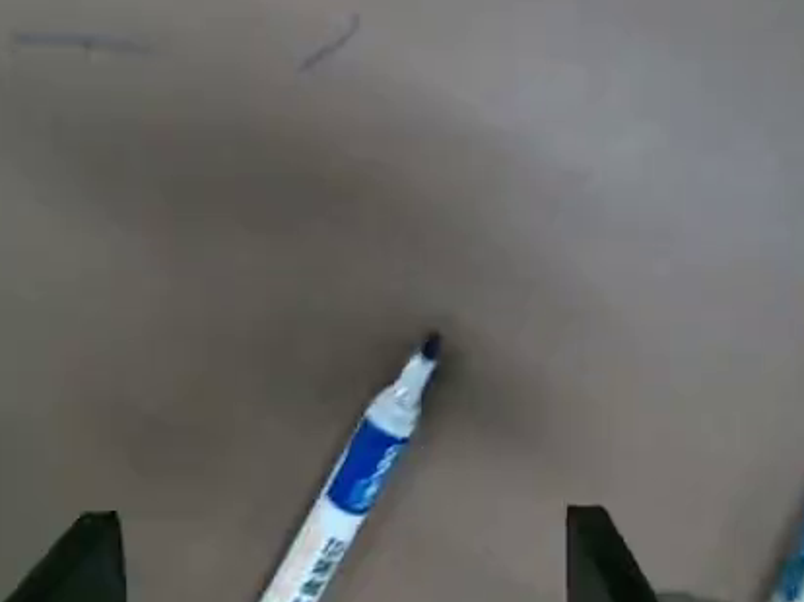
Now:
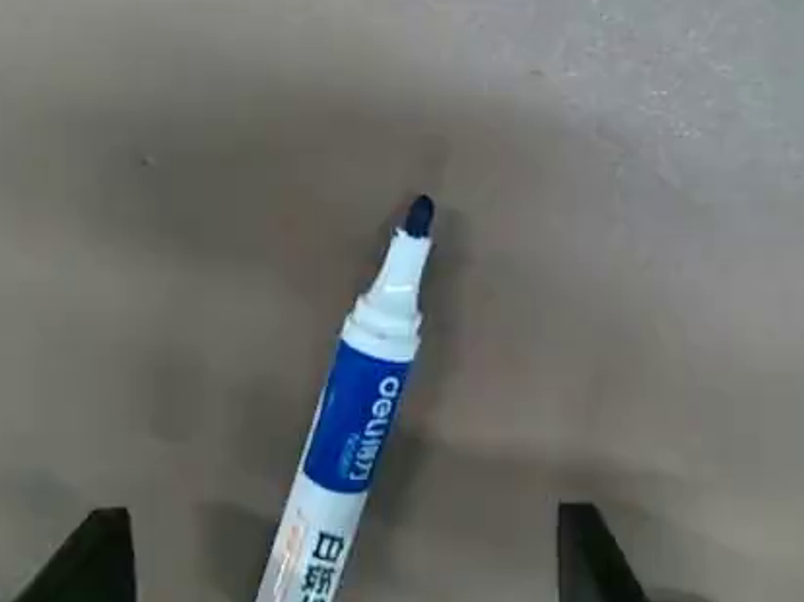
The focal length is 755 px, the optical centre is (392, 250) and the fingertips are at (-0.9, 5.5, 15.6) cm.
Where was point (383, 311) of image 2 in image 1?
[395, 403]
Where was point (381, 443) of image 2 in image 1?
[381, 486]
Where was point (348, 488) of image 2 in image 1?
[354, 511]
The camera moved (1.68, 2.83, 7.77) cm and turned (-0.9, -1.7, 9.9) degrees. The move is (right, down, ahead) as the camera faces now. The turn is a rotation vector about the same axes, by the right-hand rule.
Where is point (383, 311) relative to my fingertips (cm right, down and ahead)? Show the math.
In image 1: (395, 403)
Lens distortion: small
With the camera's turn undone = (395, 403) rotated by (0.9, 1.7, -9.9) degrees = (442, 386)
Parallax in y = 386 − 311 = 75 px
Pixels from centre = 386 − 250 = 136 px
Depth = (focal length × move down − pixels from centre × move ahead) / parallax = (755 × 2.83 − 136 × 7.77) / 75 = (2136.65 − 1056.72) / 75 = 1079.93 / 75 = 14.4 cm
Right of the camera = (x − centre x) × depth / focal length = (383 − 392) × 14.4 / 755 = -0.2 cm
Down from the camera = (y − centre y) × depth / focal length = (311 − 250) × 14.4 / 755 = 1.2 cm
Offset = (right, down, depth) − fingertips = (-0.2, 1.2, 14.4) − (-0.9, 5.5, 15.6) = (0.7, -4.3, -1.2) cm
Between the fingers? no
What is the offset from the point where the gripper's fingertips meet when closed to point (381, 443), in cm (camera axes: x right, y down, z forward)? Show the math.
In image 1: (381, 486)
Lens distortion: small
With the camera's turn undone = (381, 486) rotated by (0.9, 1.7, -9.9) degrees = (443, 470)
Parallax in x = 443 − 381 = 62 px
Pixels from centre = 443 − 392 = 51 px
Depth = (focal length × move right − pixels from centre × move ahead) / parallax = (755 × 1.68 − 51 × 7.77) / 62 = (1268.4 − 396.27) / 62 = 872.13 / 62 = 14.1 cm
Right of the camera = (x − centre x) × depth / focal length = (381 − 392) × 14.1 / 755 = -0.2 cm
Down from the camera = (y − centre y) × depth / focal length = (443 − 250) × 14.1 / 755 = 3.6 cm
Offset = (right, down, depth) − fingertips = (-0.2, 3.6, 14.1) − (-0.9, 5.5, 15.6) = (0.7, -1.9, -1.5) cm
Between the fingers? no
